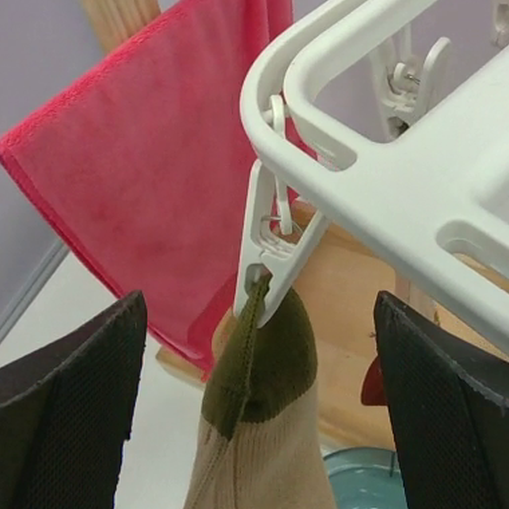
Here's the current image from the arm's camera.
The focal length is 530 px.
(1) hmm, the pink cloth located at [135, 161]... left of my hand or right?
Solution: Left.
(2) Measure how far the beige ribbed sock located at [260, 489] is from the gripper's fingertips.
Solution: 7.5 centimeters.
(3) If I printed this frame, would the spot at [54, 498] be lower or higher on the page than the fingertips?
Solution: Lower.
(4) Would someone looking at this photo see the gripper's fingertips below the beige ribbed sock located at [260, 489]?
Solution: No.
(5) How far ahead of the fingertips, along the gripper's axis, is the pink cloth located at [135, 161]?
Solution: 18.0 centimeters.
